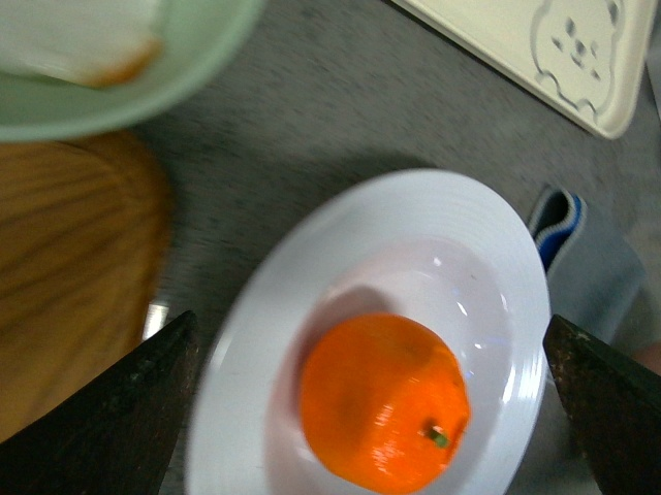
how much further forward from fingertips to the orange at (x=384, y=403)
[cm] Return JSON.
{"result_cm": 2.1}
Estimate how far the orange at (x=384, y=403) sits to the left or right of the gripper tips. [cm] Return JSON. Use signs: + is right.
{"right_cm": 1.0}
